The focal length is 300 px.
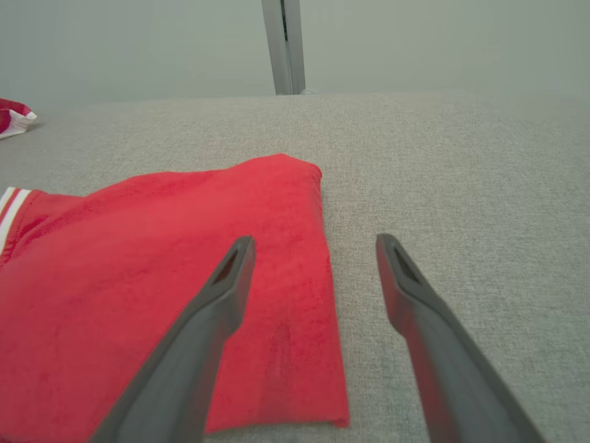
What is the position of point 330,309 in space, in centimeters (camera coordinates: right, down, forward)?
(1.8, 4.3, 14.7)

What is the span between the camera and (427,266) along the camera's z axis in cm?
18.8

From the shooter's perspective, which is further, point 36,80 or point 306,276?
point 36,80

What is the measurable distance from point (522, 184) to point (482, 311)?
12.9 centimetres

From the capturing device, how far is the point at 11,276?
168 mm

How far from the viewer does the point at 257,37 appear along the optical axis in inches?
25.55

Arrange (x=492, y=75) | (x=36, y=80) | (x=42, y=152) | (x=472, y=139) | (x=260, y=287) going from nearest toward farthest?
(x=260, y=287) < (x=472, y=139) < (x=42, y=152) < (x=492, y=75) < (x=36, y=80)

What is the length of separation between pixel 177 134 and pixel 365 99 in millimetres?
222

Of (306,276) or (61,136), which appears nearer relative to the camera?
(306,276)

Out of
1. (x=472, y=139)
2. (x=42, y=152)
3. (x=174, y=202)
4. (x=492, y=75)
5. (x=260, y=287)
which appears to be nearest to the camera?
(x=260, y=287)

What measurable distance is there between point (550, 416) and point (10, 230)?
0.32 metres

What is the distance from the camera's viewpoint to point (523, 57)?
0.60 m

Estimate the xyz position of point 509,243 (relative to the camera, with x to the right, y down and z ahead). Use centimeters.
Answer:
(14.2, 1.5, 19.5)

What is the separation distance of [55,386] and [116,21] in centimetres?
78.1

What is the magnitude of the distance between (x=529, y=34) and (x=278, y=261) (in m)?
0.75

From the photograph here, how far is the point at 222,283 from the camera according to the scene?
86 mm

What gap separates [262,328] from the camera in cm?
14.2

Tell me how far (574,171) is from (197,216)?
302mm

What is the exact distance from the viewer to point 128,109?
41.1cm

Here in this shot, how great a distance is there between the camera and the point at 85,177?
286 millimetres

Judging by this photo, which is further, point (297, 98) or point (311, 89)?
point (311, 89)

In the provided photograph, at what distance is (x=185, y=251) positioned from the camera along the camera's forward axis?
169 millimetres

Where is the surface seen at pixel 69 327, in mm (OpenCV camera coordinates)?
(-111, 52, 150)
